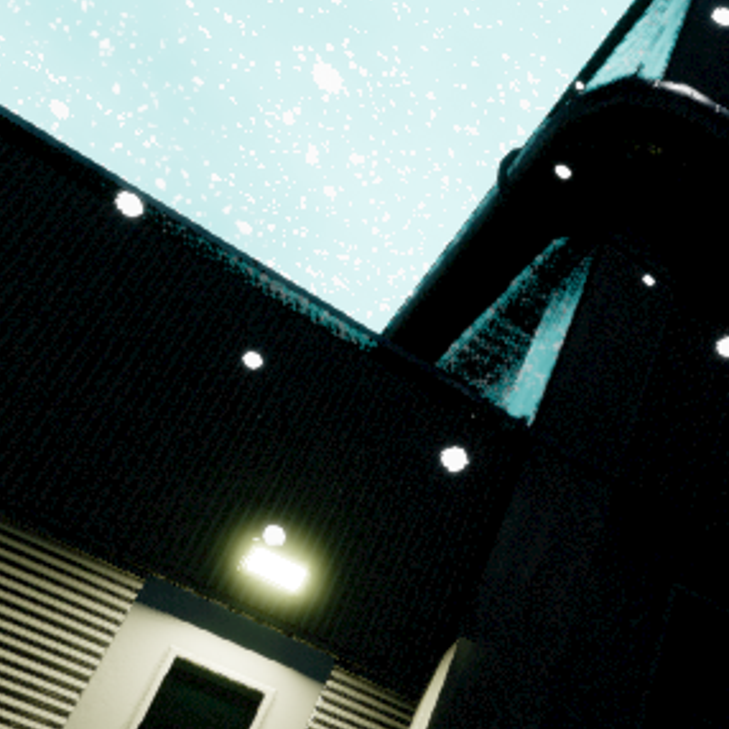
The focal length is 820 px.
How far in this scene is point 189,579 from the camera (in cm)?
606

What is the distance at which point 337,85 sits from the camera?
15.8 ft

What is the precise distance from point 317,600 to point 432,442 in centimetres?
174

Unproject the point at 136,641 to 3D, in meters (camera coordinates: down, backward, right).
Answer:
(1.97, -5.82, -1.58)

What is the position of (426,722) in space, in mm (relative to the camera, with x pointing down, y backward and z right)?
(2749, -5892, 464)

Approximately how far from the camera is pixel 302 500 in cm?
656

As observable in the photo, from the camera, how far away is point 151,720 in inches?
222

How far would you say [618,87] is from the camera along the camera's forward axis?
8.69 meters

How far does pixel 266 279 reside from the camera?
278 inches

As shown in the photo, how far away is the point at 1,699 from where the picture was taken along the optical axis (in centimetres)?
540

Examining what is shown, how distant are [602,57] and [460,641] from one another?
41.2ft

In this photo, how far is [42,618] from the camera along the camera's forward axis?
18.6ft

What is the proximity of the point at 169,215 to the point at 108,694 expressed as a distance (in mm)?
3600

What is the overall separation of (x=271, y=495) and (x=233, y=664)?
51.7 inches

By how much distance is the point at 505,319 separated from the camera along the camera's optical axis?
38.6 ft

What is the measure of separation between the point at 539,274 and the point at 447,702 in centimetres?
684

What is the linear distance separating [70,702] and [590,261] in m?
6.19

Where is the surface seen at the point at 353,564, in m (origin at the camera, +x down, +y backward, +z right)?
(1.62, -6.47, -0.08)
